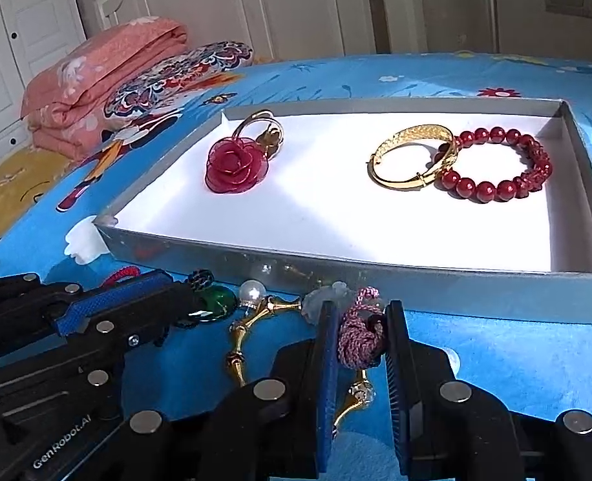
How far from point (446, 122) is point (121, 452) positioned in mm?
277

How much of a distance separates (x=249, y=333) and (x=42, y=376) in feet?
0.331

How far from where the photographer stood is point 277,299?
0.191 m

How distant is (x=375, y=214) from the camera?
0.742ft

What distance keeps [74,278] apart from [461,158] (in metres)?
0.288

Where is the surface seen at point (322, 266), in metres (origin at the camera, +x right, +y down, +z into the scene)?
(0.011, 0.011, 0.168)

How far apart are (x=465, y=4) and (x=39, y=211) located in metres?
0.811

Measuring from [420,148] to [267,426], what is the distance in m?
0.237

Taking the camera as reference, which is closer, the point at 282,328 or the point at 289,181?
the point at 282,328

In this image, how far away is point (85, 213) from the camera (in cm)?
34.2

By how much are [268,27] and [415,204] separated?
0.937 m

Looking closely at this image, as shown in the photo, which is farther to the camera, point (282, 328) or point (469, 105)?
point (469, 105)

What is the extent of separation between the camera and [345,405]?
14.0 cm

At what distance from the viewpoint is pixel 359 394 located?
14.0cm

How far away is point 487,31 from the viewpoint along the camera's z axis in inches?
23.29

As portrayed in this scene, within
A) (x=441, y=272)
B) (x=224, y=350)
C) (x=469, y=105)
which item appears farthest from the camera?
(x=469, y=105)

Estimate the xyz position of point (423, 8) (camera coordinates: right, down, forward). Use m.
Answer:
(0.255, -0.492, 0.709)

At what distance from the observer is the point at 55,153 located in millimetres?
1182

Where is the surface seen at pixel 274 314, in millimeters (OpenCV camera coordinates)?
(-10, 35, 189)

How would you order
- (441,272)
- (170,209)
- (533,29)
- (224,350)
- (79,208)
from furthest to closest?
(533,29)
(79,208)
(170,209)
(224,350)
(441,272)

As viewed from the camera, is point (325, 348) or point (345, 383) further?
point (345, 383)

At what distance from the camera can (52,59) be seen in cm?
174.0

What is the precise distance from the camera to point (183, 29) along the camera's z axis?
3.831 feet
